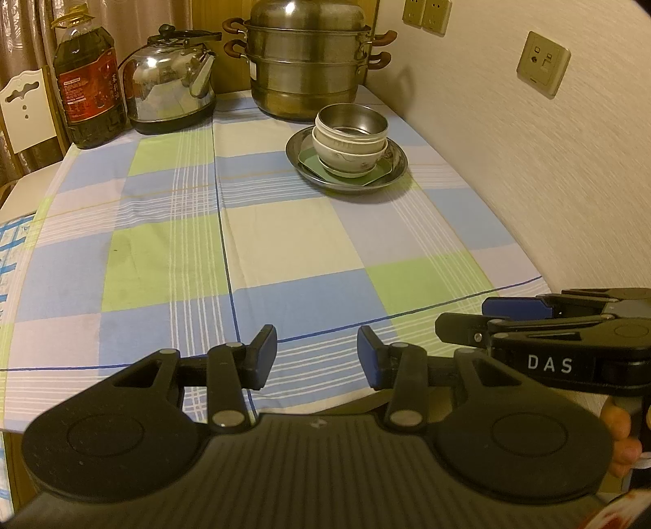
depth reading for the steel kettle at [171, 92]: 52.6 centimeters.
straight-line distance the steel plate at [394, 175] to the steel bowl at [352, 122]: 11.6 centimeters.
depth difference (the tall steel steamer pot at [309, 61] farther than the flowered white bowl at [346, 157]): 7.5 centimeters.
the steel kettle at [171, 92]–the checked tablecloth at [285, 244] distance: 45.1 centimeters.
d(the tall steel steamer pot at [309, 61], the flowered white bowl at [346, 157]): 25.8 centimeters.
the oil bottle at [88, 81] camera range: 42.0 centimeters.
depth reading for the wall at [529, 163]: 39.2 centimeters.
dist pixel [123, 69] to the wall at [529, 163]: 84.7 centimeters.
